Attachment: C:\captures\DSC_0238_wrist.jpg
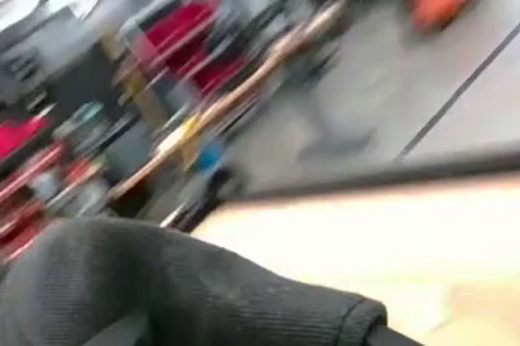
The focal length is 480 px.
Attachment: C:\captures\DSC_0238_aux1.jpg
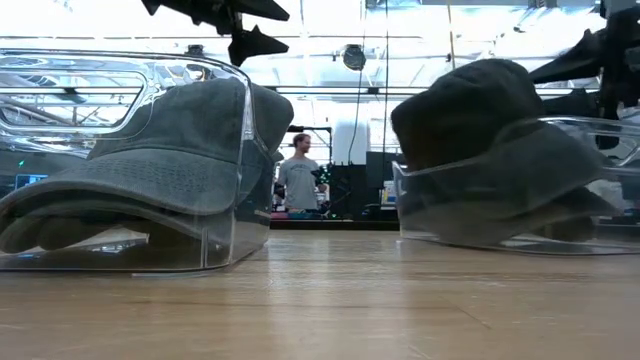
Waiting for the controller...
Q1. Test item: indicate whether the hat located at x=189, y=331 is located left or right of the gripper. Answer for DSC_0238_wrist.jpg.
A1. left

